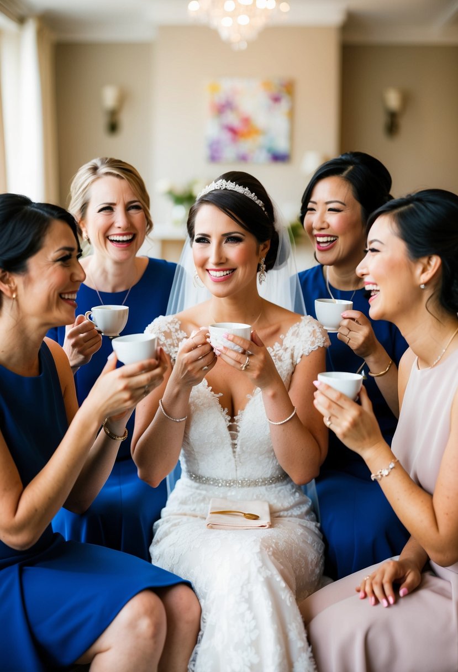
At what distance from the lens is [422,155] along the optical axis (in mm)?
8742

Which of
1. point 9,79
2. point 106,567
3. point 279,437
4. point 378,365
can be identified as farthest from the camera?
point 9,79

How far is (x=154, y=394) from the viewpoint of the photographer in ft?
7.73

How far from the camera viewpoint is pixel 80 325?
7.80 feet

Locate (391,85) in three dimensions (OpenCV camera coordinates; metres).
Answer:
(2.19, -3.37, 8.59)

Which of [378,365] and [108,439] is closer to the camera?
[108,439]

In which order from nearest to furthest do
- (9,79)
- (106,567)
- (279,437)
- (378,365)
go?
(106,567)
(279,437)
(378,365)
(9,79)

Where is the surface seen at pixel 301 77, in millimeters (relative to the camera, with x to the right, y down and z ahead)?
(899, -3209, 7934)

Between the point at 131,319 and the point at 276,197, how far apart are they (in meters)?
5.36

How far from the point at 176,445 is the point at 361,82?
760 centimetres

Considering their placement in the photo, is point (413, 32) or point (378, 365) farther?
point (413, 32)

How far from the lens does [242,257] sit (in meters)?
2.44

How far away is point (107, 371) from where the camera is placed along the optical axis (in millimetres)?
1810

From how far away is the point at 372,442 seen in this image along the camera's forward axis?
176 cm

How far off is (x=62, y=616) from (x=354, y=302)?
191 cm

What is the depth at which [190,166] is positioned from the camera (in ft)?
26.5

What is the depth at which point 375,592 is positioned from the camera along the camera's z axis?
1848mm

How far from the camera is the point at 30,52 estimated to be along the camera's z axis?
739cm

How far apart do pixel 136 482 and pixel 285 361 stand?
2.55ft

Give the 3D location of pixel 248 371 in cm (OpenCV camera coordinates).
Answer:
(6, 11, 205)

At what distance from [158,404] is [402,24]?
7606mm

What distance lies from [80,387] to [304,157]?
5846 millimetres

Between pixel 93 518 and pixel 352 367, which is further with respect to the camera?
pixel 352 367
